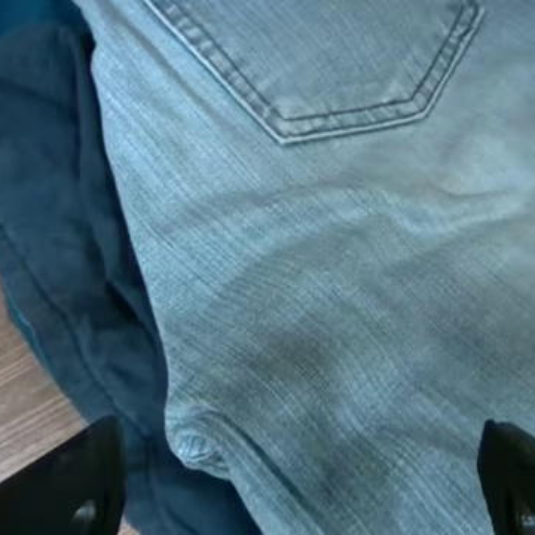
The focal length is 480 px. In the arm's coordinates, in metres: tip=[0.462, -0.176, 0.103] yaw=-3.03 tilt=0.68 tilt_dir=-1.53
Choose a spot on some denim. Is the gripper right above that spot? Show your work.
Denim: at (494, 251)
Where the gripper would land: (302, 423)
Gap right in the picture: about 0.069 m
Gap up in the picture: about 0.060 m
Picture right, in the arm's axes = (cos(yaw), sin(yaw)) = (cos(-3.03), sin(-3.03)) = (-0.994, -0.111)
Picture up, in the arm's axes = (-sin(yaw), cos(yaw)) = (0.111, -0.994)
Move = gap right * picture right + gap up * picture up = 0.069 * (-0.994, -0.111) + 0.060 * (0.111, -0.994) = (-0.062, -0.067) m
Goal = tip + move = (0.462, -0.176) + (-0.062, -0.067) = (0.400, -0.243) m
Length of the move = sqrt((-0.062)^2 + (-0.067)^2) = 0.091 m
Lined up (within 0.02 m)? 0.091 >= 0.02, so no
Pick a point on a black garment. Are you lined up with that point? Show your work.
Black garment: at (15, 150)
Where the gripper would land: (302, 423)
Gap right in the picture: about -0.114 m
Gap up in the picture: about 0.098 m
Picture right, in the arm's axes = (cos(yaw), sin(yaw)) = (cos(-3.03), sin(-3.03)) = (-0.994, -0.111)
Picture up, in the arm's axes = (-sin(yaw), cos(yaw)) = (0.111, -0.994)
Move = gap right * picture right + gap up * picture up = -0.114 * (-0.994, -0.111) + 0.098 * (0.111, -0.994) = (0.124, -0.085) m
Goal = tip + move = (0.462, -0.176) + (0.124, -0.085) = (0.586, -0.261) m
Length of the move = sqrt(0.124^2 + (-0.085)^2) = 0.150 m
Lined up (within 0.02 m)? 0.150 >= 0.02, so no
